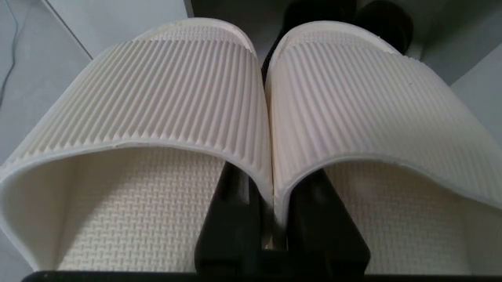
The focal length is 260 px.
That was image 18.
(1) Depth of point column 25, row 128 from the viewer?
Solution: Roughly 77.7 cm
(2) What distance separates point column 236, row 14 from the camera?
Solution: Roughly 45.7 cm
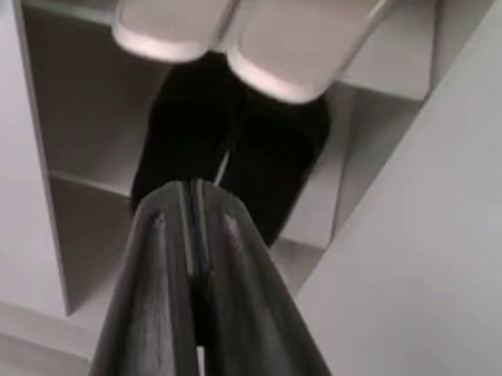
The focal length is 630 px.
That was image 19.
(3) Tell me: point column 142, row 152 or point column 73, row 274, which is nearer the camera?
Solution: Point column 142, row 152
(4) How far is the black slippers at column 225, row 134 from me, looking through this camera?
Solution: Roughly 63.1 cm
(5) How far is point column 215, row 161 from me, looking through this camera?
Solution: Roughly 62.3 cm
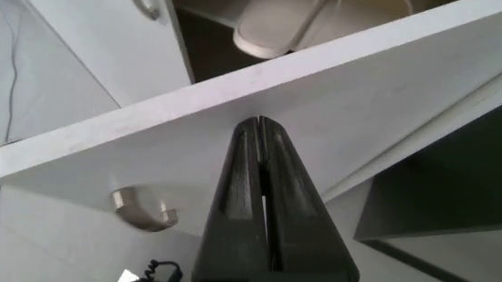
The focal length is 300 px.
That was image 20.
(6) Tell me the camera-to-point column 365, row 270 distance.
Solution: Roughly 87.2 cm
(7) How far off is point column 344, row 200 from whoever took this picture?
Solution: Roughly 93.8 cm
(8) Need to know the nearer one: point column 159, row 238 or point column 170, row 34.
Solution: Point column 170, row 34
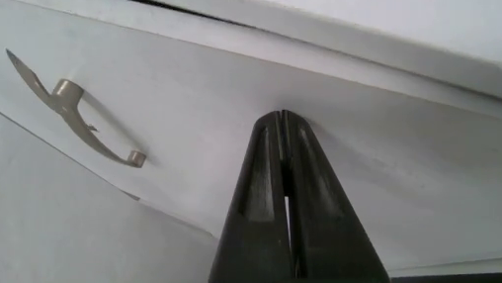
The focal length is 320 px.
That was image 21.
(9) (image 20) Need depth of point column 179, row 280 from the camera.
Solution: Roughly 84.4 cm
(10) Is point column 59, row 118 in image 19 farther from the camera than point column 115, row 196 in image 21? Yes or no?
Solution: No
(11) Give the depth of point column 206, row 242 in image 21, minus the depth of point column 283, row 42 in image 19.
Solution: 48.1 cm
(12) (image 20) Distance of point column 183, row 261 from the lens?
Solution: Roughly 88.7 cm
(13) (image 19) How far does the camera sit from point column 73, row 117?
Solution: Roughly 67.0 cm
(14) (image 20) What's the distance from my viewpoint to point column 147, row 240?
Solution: Roughly 90.2 cm
